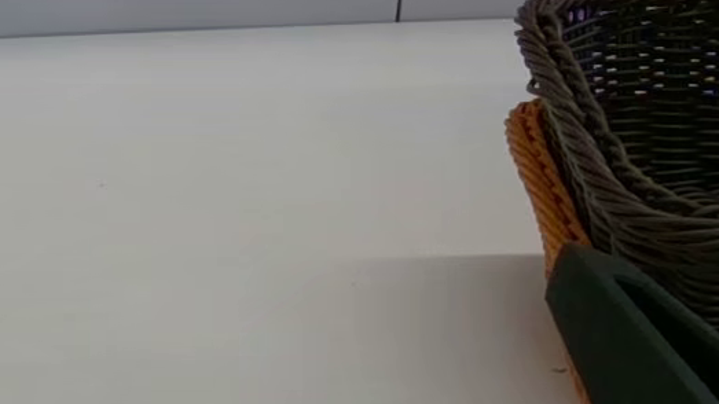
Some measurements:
Tell me how far into the scene the spot at (432, 195) sits, measured from the camera. The spot at (432, 195) sits about 56.0 centimetres away.
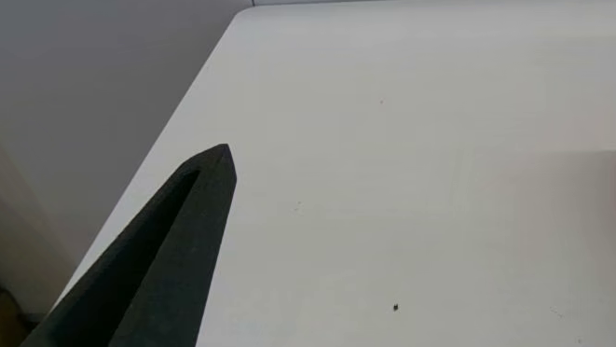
Tell me how far into the scene the spot at (11, 256) sits, measured from the camera. The spot at (11, 256) sits about 116.3 centimetres away.
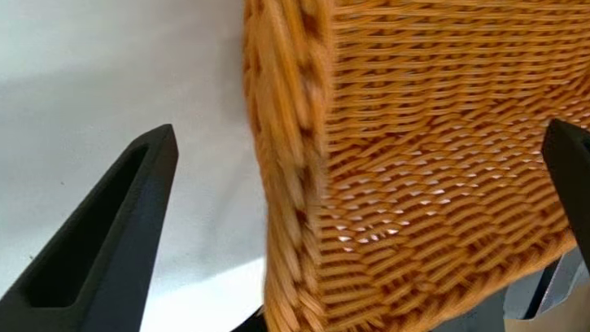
Tell me how far into the scene the spot at (538, 173) sits, measured from the camera. The spot at (538, 173) sits about 24.9 centimetres away.
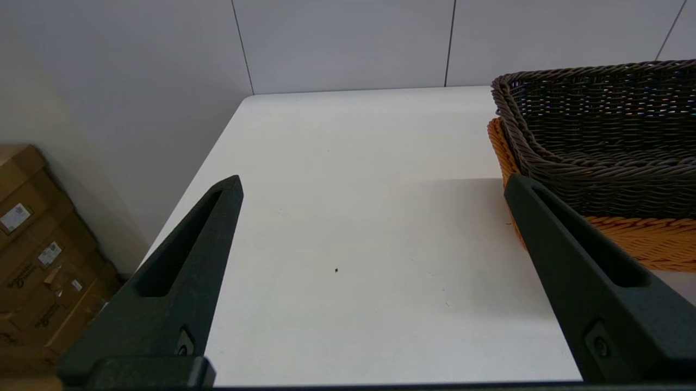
Tell me how far into the scene the spot at (589, 310) sits, measured from the camera. The spot at (589, 310) sits about 7.9 centimetres away.
